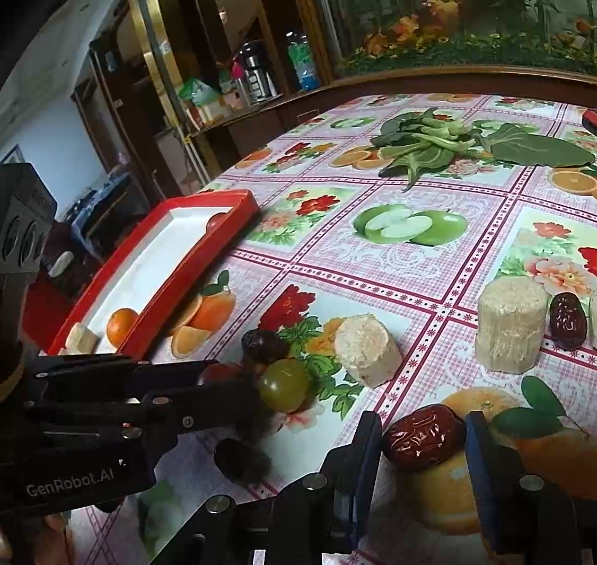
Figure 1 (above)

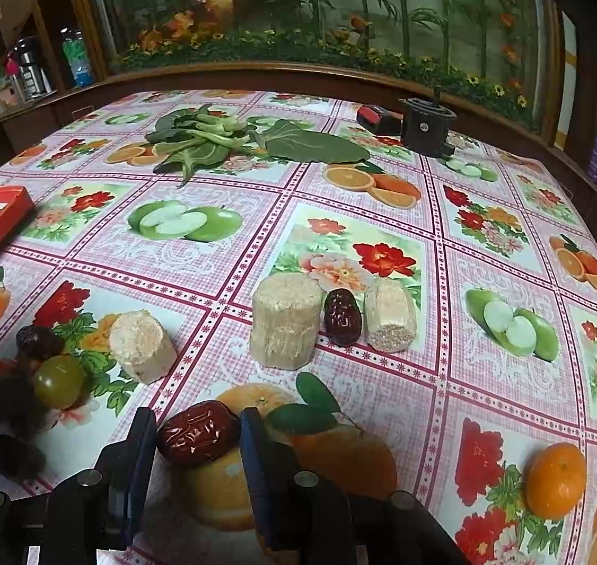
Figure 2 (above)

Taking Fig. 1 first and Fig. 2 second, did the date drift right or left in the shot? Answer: Left.
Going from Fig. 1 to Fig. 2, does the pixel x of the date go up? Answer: No.
